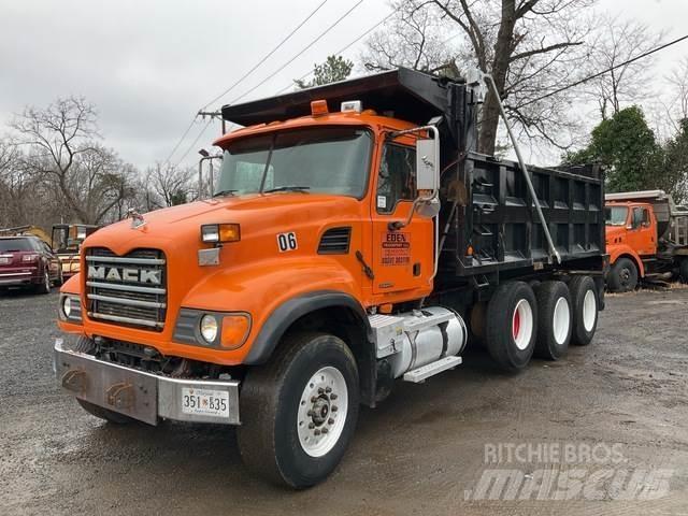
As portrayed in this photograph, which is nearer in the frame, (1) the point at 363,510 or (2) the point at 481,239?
(1) the point at 363,510

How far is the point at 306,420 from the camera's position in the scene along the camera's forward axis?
383cm

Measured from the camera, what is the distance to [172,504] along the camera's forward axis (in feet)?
11.9

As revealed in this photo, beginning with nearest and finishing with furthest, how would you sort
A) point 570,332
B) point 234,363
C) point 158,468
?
point 234,363 → point 158,468 → point 570,332

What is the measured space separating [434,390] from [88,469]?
3449 millimetres

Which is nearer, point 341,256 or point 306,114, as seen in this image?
point 341,256

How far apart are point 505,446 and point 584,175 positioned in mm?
5529

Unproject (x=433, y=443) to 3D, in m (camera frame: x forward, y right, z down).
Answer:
(4.59, 0.73, 1.51)

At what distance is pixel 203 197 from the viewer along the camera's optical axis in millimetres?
6379

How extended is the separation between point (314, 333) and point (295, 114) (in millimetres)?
2521

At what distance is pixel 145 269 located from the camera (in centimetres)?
373

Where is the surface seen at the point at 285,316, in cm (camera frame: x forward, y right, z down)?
(350, -36, 36)

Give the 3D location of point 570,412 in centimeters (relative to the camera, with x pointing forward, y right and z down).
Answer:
(533, 215, 146)

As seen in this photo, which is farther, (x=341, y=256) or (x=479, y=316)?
(x=479, y=316)

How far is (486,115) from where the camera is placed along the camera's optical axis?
20891 mm

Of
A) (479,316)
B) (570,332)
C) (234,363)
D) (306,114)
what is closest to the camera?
(234,363)

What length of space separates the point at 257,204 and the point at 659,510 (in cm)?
337

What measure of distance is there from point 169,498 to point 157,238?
67.9 inches

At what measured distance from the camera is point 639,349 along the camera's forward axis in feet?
26.4

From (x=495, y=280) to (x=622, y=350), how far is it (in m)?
3.02

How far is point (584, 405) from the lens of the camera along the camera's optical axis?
5.52m

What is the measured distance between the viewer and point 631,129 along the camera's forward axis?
26.7m

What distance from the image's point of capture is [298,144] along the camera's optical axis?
4.82 m
